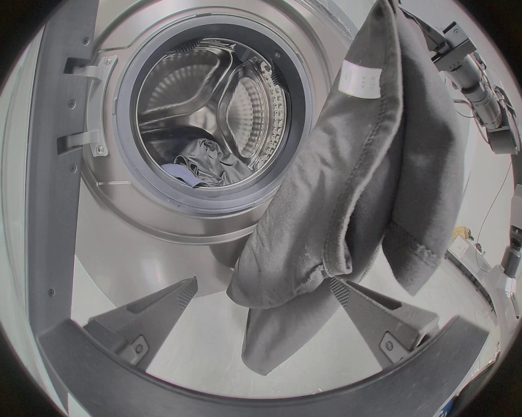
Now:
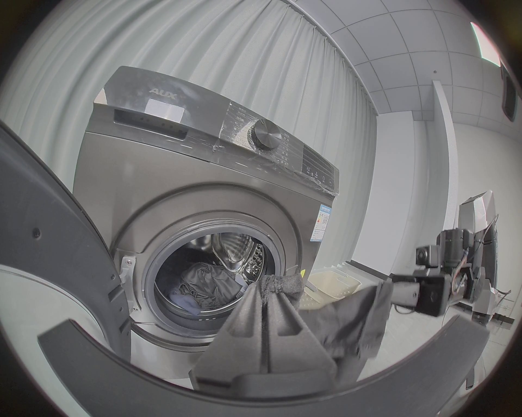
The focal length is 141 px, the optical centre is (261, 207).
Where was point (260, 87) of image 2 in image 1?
out of view
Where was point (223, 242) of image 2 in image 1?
[230, 124]
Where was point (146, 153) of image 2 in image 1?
out of view
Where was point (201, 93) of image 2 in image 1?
out of view
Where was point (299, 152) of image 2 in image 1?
out of view
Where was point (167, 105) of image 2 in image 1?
out of view
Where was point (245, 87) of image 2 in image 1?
out of view
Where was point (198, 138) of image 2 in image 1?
out of view
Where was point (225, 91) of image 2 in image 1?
out of view
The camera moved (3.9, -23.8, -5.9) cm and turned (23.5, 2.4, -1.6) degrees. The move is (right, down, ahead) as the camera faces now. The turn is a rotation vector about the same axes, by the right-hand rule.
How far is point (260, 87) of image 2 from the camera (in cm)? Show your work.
Same point in image 1: out of view, so can't triangulate
Depth ≈ 74.7 cm
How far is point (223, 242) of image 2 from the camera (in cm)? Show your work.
Same point in image 1: (230, 124)
Lens distortion: too large to triangulate
Depth ≈ 57.5 cm
